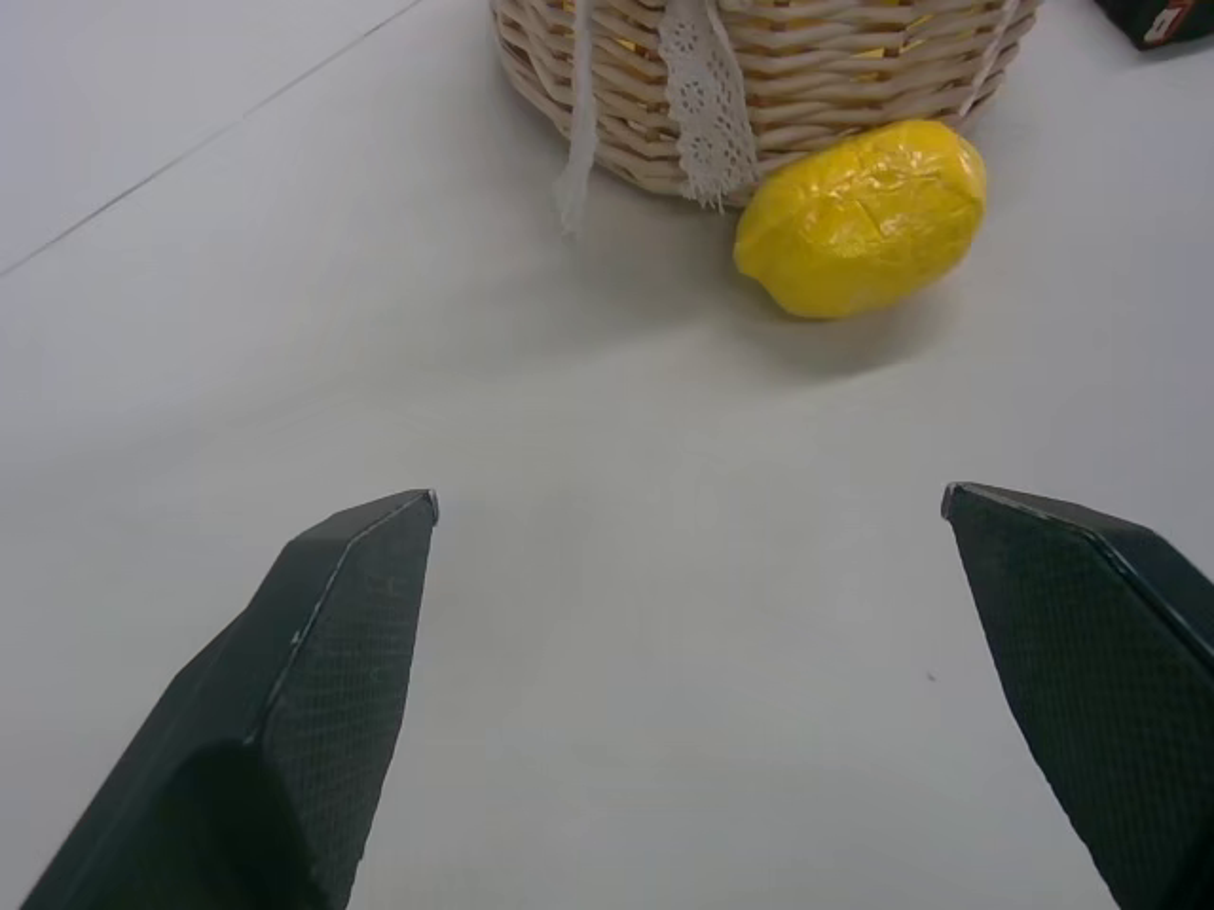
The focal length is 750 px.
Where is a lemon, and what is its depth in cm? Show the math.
Pixel: (862, 215)
Edge pixels: (746, 275), (982, 173)
Span in pixels = √((982 − 746)² + (275 − 173)²) = 257 px
True span ≈ 7.1 cm
Depth = focal length × true span ÷ span in pixels = 750 × 7.1 ÷ 257 = 20.7 cm
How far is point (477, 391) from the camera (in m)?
0.236
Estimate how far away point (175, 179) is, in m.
0.295
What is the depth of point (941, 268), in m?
0.210
